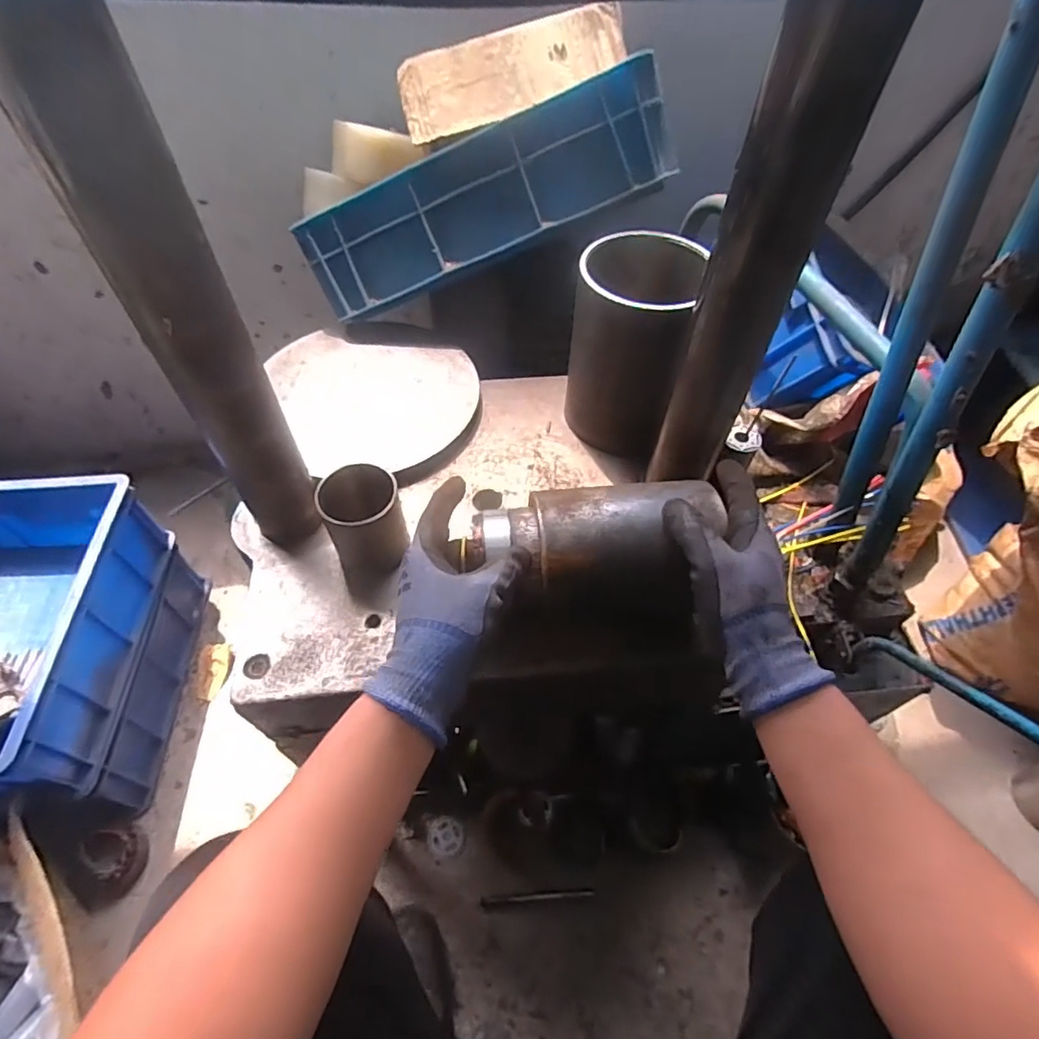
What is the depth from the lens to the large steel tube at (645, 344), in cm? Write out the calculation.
Opposite edges: (659, 231), (597, 451)
Actual size across the view ≈ 24.1 cm
Apparent size = √((659 − 597)² + (451 − 231)²) = 229 px
Focal length ≈ 560 px
Distance from the camera = focal length × actual size ÷ apparent size = 560 × 24.1 ÷ 229 = 58.9 cm
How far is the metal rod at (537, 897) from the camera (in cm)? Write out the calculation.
Opposite edges: (480, 905), (594, 891)
Actual size across the view ≈ 15.0 cm
Apparent size = √((594 − 480)² + (905 − 891)²) = 115 px
Distance from the camera = focal length × actual size ÷ apparent size = 560 × 15.0 ÷ 115 = 73.0 cm
